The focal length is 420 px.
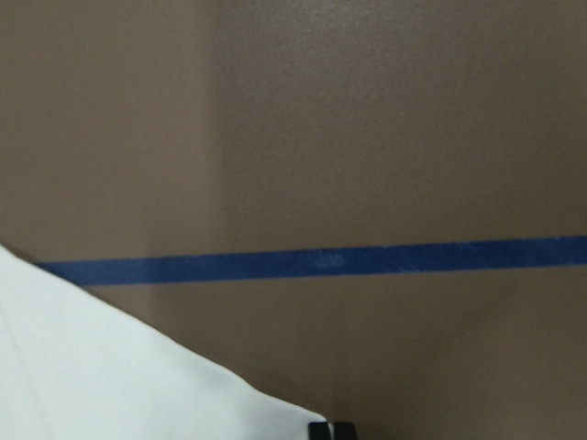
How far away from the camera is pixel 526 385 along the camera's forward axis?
0.486ft

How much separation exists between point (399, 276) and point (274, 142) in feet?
0.214

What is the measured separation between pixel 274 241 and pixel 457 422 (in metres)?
0.092

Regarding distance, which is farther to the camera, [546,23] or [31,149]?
[31,149]

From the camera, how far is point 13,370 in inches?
6.59

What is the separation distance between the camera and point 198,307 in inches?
6.28

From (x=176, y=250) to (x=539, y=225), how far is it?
0.423 feet

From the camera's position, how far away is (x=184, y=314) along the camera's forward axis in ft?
0.526

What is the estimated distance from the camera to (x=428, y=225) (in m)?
0.148

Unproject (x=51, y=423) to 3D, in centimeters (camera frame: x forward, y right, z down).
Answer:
(16.6, -9.6, 8.1)

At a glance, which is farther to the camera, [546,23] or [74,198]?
[74,198]

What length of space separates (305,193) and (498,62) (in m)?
0.078

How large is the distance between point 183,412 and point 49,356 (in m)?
0.058

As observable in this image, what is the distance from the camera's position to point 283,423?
156mm

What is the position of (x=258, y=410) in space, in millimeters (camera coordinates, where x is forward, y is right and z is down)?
(157, -13, 71)

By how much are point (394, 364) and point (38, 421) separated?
0.141m

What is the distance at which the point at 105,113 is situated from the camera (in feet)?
0.519

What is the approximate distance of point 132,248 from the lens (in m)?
0.161

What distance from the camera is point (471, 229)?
5.78 inches

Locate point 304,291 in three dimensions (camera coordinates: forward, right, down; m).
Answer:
(0.155, 0.003, 0.026)
